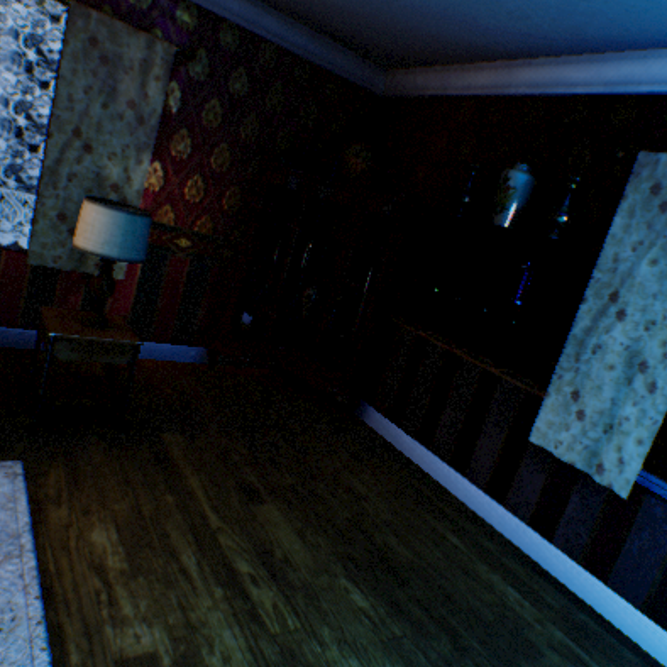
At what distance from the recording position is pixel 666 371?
2.85 meters

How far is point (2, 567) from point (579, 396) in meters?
3.07

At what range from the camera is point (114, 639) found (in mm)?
2098

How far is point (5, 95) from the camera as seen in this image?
402cm

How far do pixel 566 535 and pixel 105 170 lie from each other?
4250 millimetres

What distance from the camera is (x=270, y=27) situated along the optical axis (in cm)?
466

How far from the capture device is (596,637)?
286cm

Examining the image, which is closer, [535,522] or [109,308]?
[535,522]

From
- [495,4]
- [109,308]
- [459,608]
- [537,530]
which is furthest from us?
[109,308]

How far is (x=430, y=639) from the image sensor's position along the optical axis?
2528 millimetres

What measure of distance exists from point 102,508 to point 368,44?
414cm

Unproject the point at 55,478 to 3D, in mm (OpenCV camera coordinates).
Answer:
(-1478, 781, 2981)

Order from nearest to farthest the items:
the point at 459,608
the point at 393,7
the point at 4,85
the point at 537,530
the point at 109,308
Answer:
1. the point at 459,608
2. the point at 537,530
3. the point at 393,7
4. the point at 4,85
5. the point at 109,308

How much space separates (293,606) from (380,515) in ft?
3.67

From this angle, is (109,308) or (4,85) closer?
(4,85)

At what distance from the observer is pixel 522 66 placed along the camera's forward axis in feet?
12.9

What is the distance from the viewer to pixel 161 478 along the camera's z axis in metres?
3.25

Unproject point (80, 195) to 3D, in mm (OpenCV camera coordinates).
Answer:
(-1931, -1055, 4305)

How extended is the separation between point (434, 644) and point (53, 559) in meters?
1.75

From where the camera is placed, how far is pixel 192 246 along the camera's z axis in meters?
4.99

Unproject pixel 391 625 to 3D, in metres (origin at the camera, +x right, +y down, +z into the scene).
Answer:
(0.29, 1.39, 2.55)

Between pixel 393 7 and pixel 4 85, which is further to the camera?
pixel 4 85

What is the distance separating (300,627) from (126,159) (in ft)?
11.9
